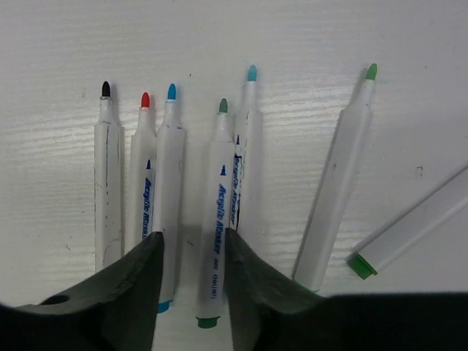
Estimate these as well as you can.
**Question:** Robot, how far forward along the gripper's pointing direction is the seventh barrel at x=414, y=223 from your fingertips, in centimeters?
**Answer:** The seventh barrel at x=414, y=223 is 0.8 cm ahead.

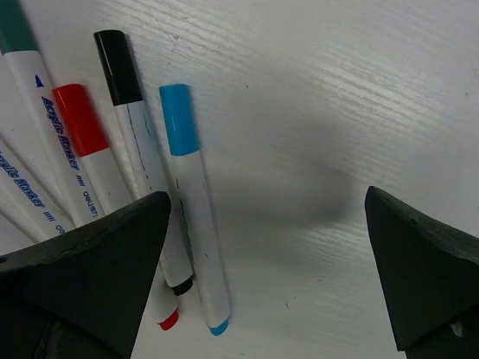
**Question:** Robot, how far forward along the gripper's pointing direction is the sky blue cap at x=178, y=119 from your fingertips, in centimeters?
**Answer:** The sky blue cap at x=178, y=119 is 2.6 cm ahead.

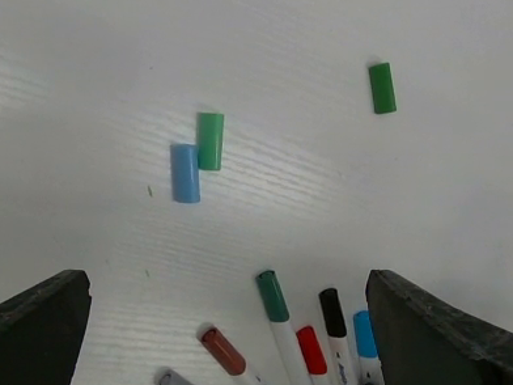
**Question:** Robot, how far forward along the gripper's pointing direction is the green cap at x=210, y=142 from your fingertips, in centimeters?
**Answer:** The green cap at x=210, y=142 is 12.1 cm ahead.

